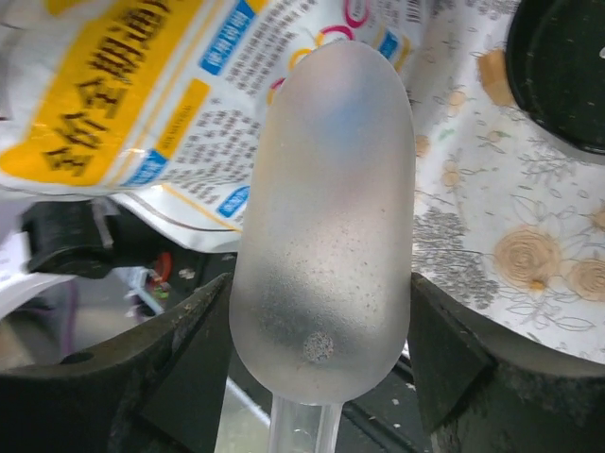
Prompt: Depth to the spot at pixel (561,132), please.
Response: 9.3 inches

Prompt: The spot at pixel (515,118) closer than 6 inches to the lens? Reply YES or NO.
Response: NO

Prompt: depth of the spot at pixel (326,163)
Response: 4.8 inches

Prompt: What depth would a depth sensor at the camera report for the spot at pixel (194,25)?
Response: 6.5 inches

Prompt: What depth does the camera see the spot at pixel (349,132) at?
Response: 4.9 inches

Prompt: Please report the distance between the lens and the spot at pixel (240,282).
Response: 4.9 inches

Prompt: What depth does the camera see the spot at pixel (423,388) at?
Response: 4.6 inches

